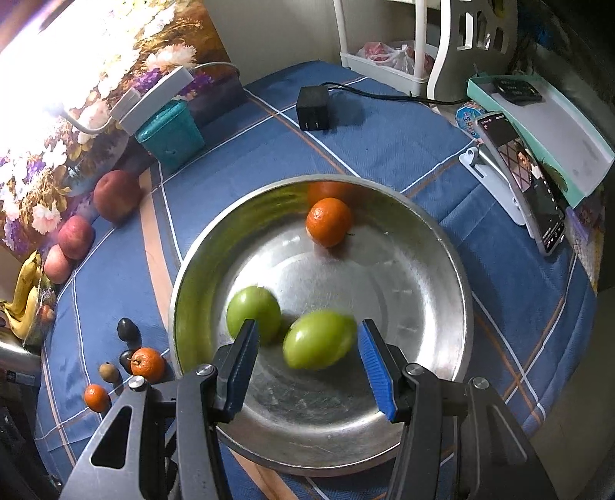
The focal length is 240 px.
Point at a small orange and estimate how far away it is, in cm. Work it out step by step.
Location: (329, 221)
Edge pixels: (316, 243), (341, 200)
Apparent size = √((341 − 316)² + (243 − 200)²) = 50 px
Actual size ≈ 4.0 cm
Depth = focal length × actual size / apparent size = 240 × 4.0 / 50 = 19.2 cm
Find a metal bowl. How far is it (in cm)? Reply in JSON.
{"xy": [457, 277], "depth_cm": 14.5}
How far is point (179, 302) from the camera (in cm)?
17.7
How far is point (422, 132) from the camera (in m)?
0.244
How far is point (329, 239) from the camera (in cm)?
18.3
